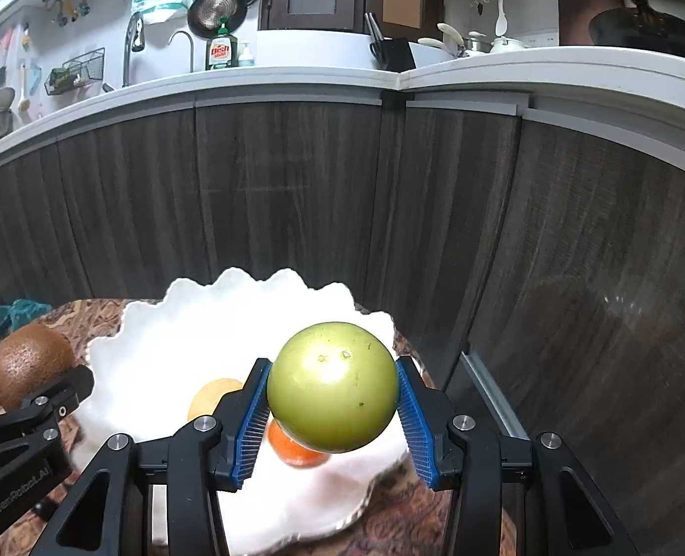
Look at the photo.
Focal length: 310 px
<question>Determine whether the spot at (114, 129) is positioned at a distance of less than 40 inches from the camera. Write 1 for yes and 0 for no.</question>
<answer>1</answer>
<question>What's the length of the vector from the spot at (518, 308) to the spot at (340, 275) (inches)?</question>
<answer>Around 20.2 inches</answer>
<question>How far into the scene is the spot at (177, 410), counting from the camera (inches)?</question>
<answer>Around 9.0 inches</answer>
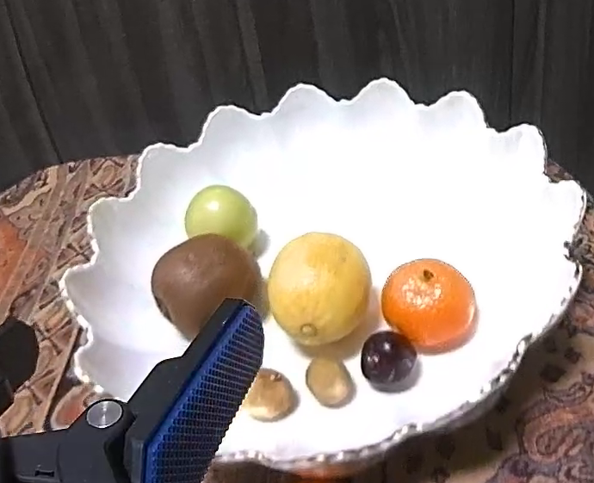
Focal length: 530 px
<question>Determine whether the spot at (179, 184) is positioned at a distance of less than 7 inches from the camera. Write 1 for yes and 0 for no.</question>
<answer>0</answer>
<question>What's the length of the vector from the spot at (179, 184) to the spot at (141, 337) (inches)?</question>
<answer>Around 4.6 inches</answer>
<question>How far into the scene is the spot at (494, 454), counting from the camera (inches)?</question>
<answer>Around 8.6 inches</answer>
